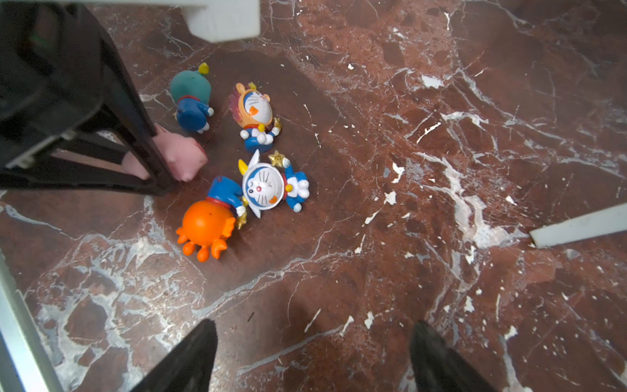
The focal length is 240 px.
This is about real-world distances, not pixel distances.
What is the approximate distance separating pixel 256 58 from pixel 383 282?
213 mm

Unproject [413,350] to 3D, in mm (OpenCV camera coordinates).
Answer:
(39, 56, 94)

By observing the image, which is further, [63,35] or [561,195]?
[561,195]

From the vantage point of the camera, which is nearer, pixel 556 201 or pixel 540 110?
pixel 556 201

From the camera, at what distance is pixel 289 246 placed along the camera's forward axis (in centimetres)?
16.6

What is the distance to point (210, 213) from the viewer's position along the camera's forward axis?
0.14 m

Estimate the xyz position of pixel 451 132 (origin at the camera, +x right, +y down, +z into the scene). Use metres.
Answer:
(0.119, -0.052, 0.210)

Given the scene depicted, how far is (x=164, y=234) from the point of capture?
0.16 m

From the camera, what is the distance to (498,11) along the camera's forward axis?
0.899 feet

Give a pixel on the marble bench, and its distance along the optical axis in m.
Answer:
(383, 292), 0.159 m

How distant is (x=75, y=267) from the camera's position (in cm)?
15.2

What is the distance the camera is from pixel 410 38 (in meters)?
0.25

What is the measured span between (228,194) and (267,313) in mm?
74

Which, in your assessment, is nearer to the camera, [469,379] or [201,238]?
[469,379]

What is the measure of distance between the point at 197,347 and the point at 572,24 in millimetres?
448

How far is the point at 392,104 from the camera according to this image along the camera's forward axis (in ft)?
0.71

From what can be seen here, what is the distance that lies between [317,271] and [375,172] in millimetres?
85

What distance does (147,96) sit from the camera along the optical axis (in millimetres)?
202
